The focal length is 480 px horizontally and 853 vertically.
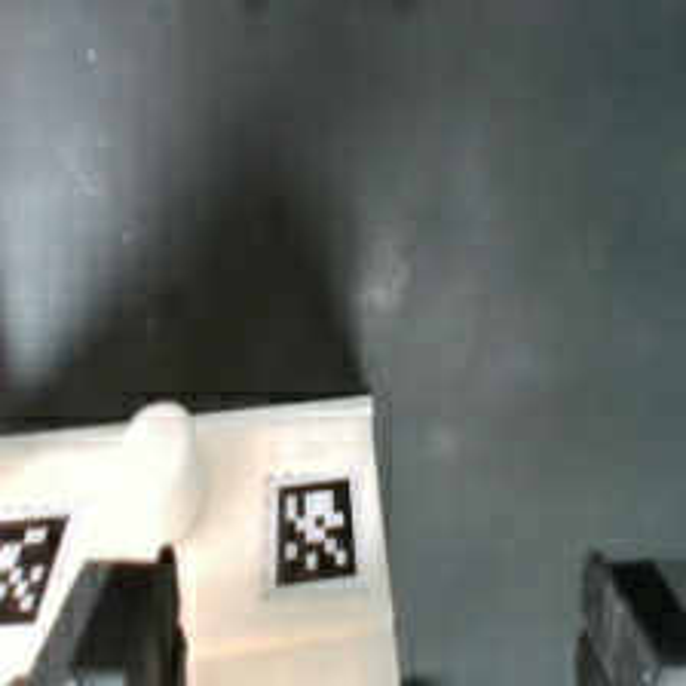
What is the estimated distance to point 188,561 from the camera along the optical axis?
0.410ft

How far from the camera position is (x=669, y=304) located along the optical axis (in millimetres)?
155

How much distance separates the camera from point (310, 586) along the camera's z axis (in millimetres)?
121

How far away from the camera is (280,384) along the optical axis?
150 mm

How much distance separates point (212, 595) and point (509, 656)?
135mm

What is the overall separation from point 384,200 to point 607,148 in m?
0.063

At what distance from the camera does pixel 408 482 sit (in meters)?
0.167

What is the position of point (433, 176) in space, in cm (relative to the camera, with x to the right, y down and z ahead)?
(2.4, -2.5, 13.4)

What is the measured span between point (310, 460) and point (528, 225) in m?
0.074

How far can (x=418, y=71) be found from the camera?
125mm

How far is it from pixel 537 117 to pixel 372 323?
5.6 centimetres

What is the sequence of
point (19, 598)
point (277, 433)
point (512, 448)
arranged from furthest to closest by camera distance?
point (512, 448)
point (277, 433)
point (19, 598)

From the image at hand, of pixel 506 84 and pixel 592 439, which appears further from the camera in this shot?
pixel 592 439

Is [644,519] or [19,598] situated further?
[644,519]

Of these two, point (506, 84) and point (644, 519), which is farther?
point (644, 519)

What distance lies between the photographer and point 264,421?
0.488 feet

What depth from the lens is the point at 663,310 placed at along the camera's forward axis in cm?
15.5

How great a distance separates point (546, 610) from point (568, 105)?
0.386ft

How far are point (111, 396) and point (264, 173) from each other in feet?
0.204

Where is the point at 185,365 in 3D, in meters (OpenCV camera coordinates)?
(-0.049, 0.005, 0.145)

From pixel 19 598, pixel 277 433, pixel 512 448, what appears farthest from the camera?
pixel 512 448

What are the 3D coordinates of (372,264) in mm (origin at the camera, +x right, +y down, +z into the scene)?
(7, -12, 140)

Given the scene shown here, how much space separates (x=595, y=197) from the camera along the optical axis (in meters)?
0.141
